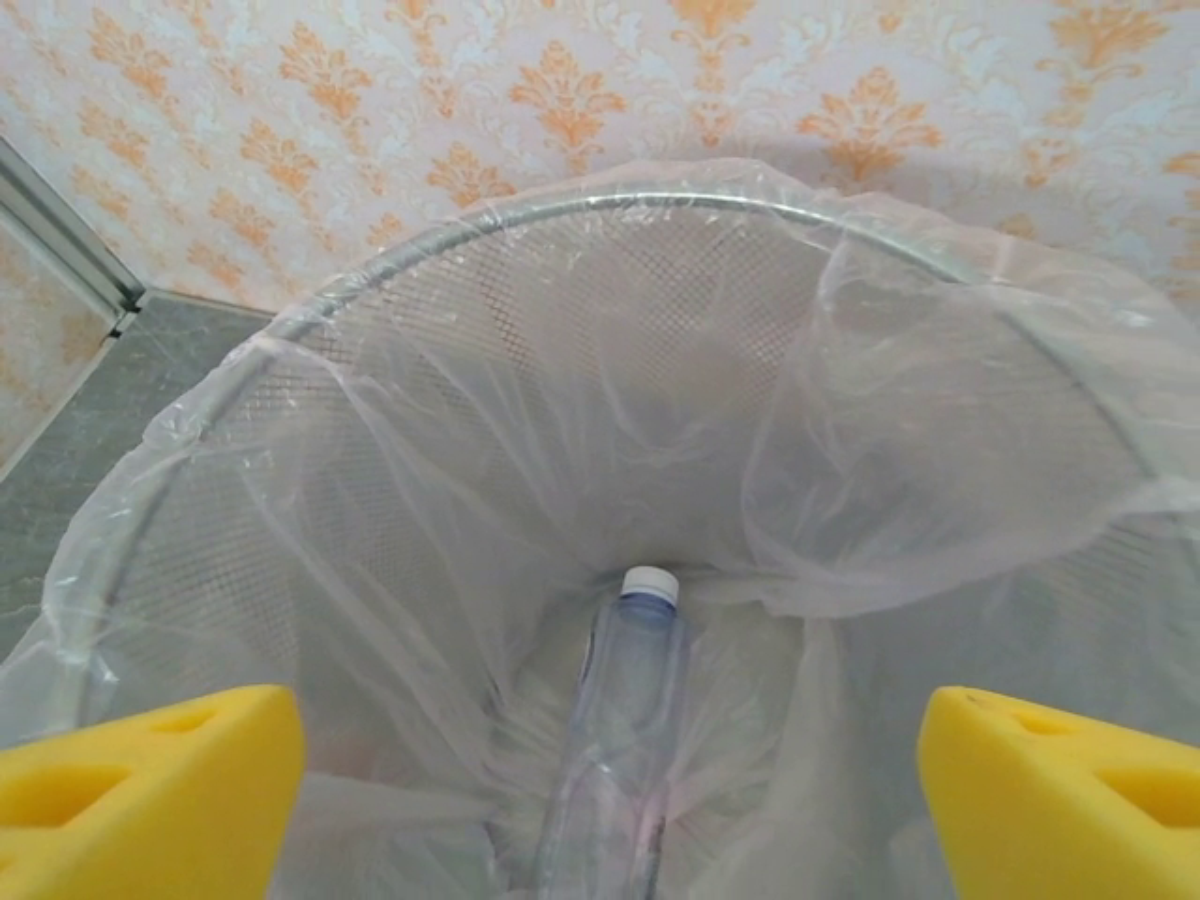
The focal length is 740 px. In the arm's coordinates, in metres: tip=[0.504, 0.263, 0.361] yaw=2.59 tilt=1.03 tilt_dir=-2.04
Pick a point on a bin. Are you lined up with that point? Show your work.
Bin: at (469, 216)
Going straight down, the gripper lands at: (700, 859)
Gap right in the image ≈ -0.052 m
Gap up in the image ≈ 0.167 m
Image right, in the arm's axes = (cos(yaw), sin(yaw)) = (cos(2.59), sin(2.59)) = (-0.852, 0.524)
Image up, in the arm's axes = (-sin(yaw), cos(yaw)) = (-0.524, -0.852)
Move = gap right × image right + gap up × image up = -0.052 × (-0.852, 0.524) + 0.167 × (-0.524, -0.852) = (-0.043, -0.170) m
Target = tip + move = (0.504, 0.263) + (-0.043, -0.170) = (0.461, 0.093) m
Length of the move = √((-0.043)² + (-0.170)²) = 0.175 m
Lined up (within 0.02 m)? 0.175 ≥ 0.02, so no
